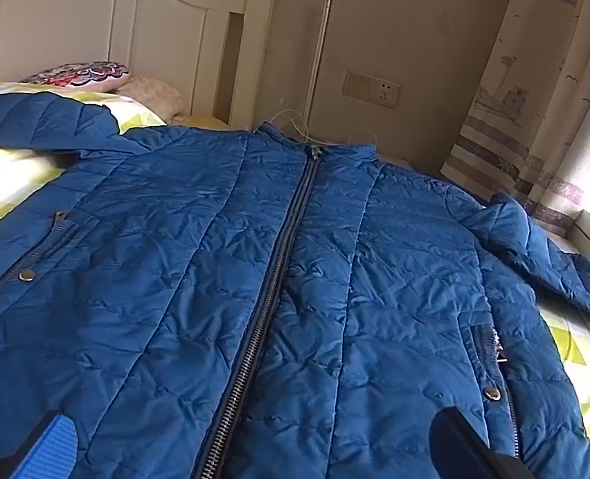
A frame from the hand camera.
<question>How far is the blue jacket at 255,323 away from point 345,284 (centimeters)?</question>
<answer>I get 9.8 centimeters.</answer>
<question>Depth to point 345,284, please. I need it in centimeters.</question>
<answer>I'd estimate 34.8 centimeters.</answer>
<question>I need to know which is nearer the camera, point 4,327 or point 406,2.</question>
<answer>Should be point 4,327.</answer>
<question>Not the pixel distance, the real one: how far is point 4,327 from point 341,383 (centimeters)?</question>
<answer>The distance is about 21.5 centimeters.</answer>
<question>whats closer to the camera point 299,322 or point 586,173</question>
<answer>Point 299,322 is nearer the lens.</answer>
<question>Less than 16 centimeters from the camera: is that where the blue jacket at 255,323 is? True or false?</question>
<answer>false</answer>
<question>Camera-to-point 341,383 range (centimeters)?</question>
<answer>Looks like 24.0 centimeters.</answer>
